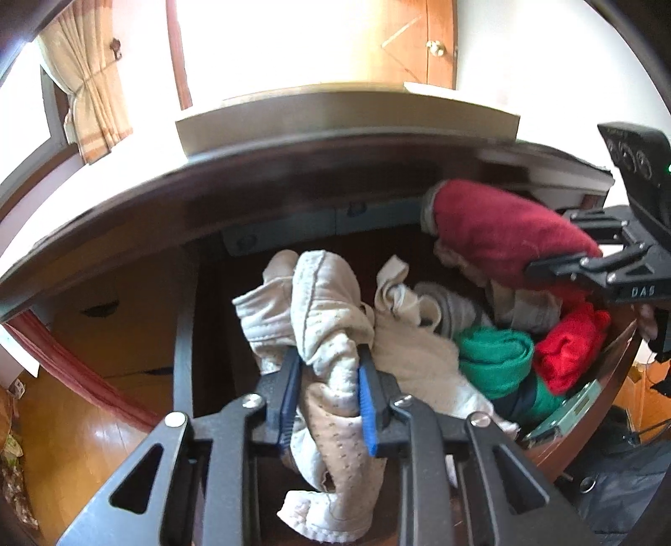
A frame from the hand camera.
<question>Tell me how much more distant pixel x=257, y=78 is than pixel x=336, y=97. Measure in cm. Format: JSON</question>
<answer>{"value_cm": 71.7}</answer>
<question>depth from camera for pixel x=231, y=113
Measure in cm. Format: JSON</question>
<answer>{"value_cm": 10.4}</answer>
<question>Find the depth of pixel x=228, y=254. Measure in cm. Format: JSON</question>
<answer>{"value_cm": 23.6}</answer>
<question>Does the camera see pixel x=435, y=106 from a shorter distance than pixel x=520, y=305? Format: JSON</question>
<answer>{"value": true}</answer>
